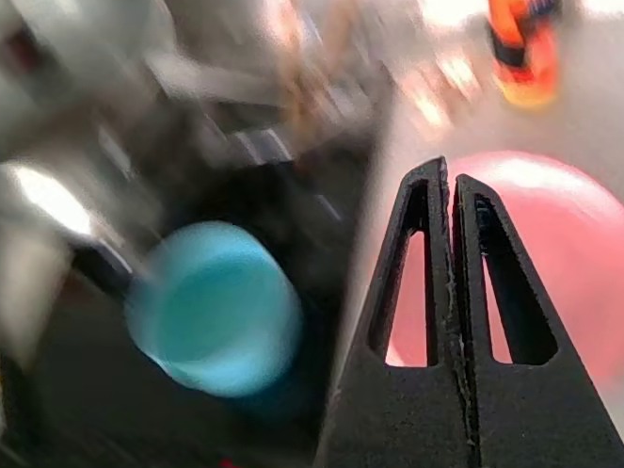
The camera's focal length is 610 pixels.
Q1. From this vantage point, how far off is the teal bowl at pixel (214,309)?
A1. 50.2 centimeters

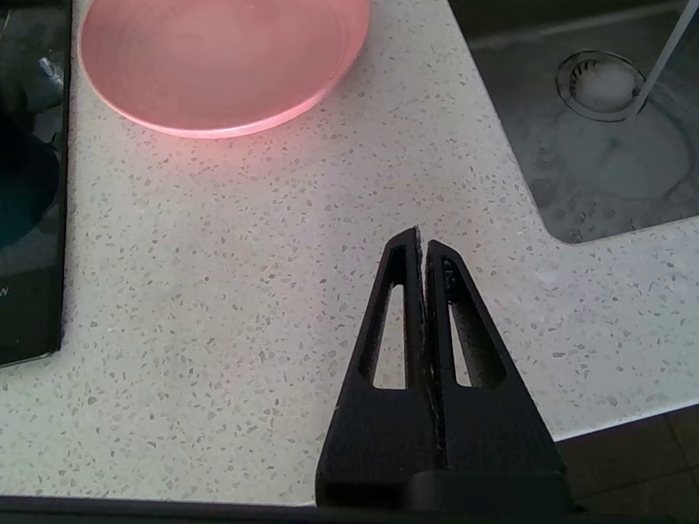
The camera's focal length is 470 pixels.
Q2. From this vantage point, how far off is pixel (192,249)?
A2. 28.9 centimeters

